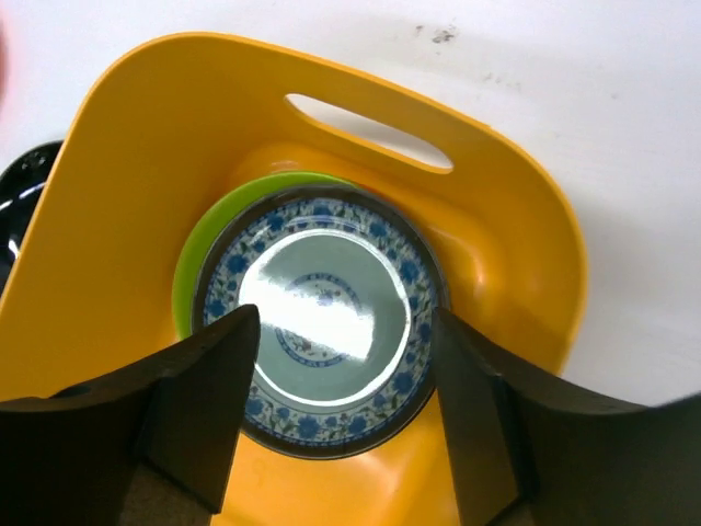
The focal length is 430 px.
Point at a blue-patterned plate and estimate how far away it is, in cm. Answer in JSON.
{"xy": [342, 278], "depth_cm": 24.4}
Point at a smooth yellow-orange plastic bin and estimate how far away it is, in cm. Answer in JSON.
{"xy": [188, 119], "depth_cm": 21.0}
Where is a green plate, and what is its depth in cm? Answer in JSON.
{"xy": [215, 219], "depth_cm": 24.4}
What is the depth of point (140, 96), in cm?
18.7
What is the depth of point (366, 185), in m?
0.253
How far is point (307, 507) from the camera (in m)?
0.271
